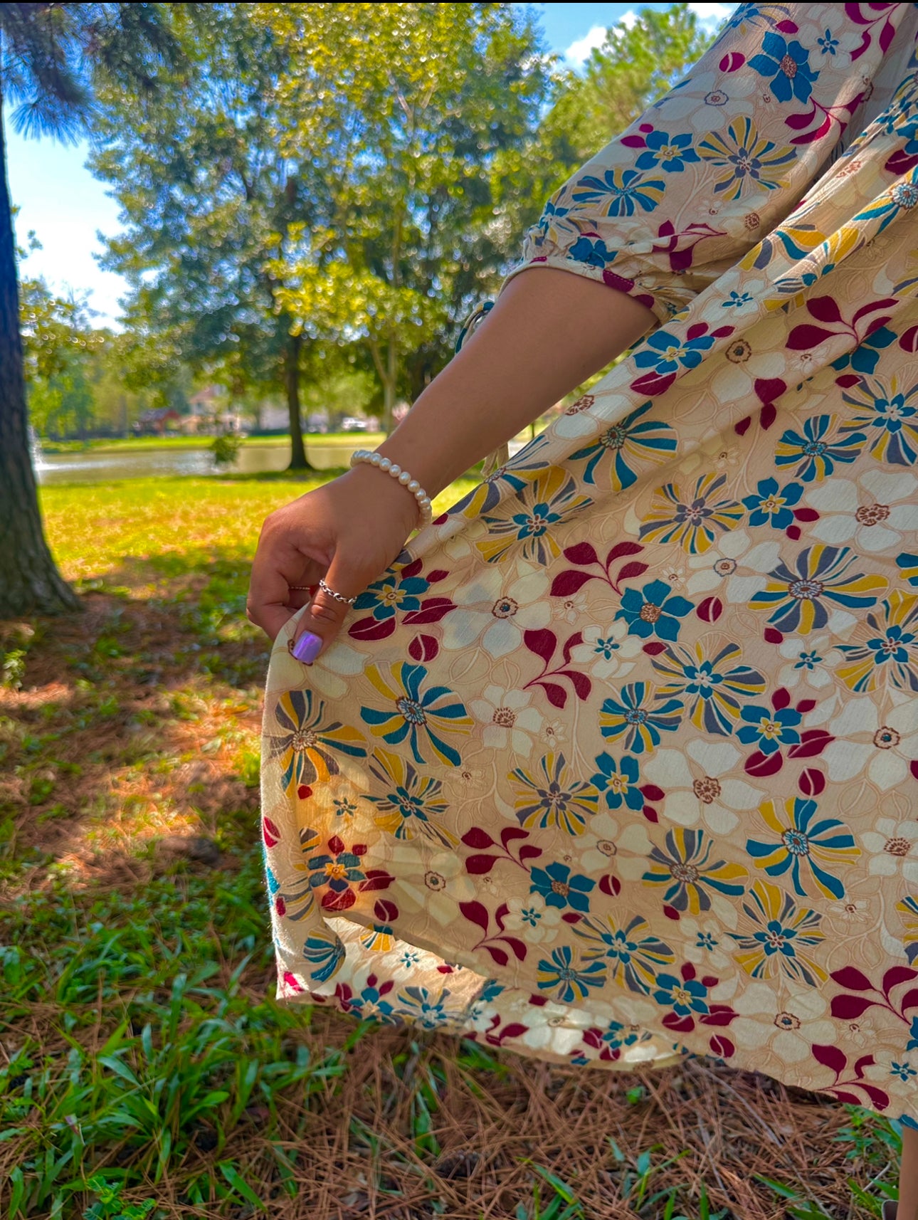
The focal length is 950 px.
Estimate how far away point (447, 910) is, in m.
0.665
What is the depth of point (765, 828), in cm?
56.4
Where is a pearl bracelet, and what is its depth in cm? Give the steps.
Location: (400, 477)
Endpoints: (355, 449), (432, 510)
Apparent size = sqrt((432 - 355)^2 + (510 - 449)^2) = 98 px
True size: about 6.3 cm
Depth = focal length * true size / apparent size = 950 * 6.3 / 98 = 61.1 cm
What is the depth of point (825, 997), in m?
0.571
